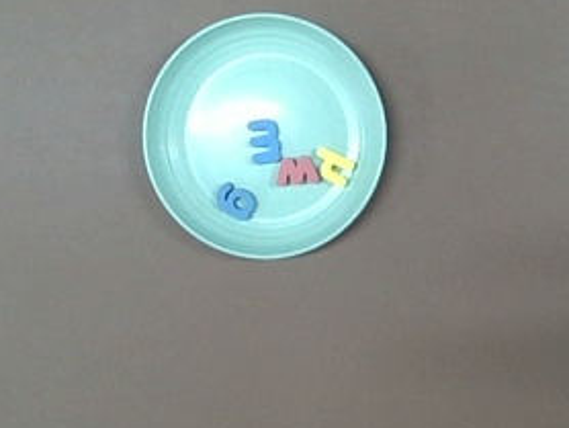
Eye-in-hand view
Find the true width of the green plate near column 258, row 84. Best guess: 19.8 cm.
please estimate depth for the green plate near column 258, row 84 66.4 cm, roughly.
